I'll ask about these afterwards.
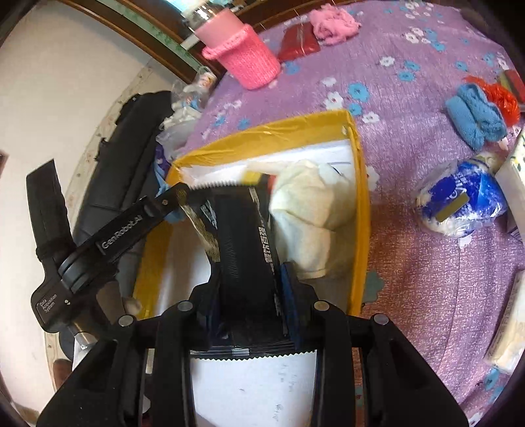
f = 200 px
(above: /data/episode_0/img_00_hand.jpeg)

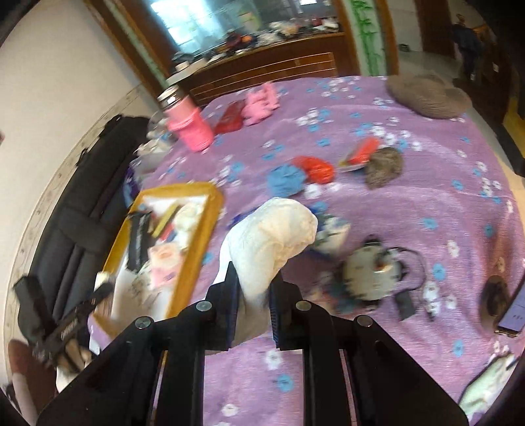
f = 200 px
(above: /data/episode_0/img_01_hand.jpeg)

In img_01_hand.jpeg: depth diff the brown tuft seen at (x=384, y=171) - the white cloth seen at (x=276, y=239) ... 5.4 inches.
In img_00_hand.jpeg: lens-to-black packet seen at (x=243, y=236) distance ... 4.9 inches.
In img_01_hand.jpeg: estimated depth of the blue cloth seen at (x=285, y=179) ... 11.1 inches.
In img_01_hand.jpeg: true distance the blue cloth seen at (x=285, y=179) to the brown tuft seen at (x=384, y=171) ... 5.8 inches.
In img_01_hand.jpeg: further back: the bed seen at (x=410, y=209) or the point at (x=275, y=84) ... The point at (x=275, y=84).
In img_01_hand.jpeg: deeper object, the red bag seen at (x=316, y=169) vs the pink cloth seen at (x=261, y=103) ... The pink cloth.
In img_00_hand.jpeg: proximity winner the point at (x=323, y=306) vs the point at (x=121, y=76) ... The point at (x=323, y=306).
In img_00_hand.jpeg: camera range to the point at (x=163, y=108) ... 41.8 inches.
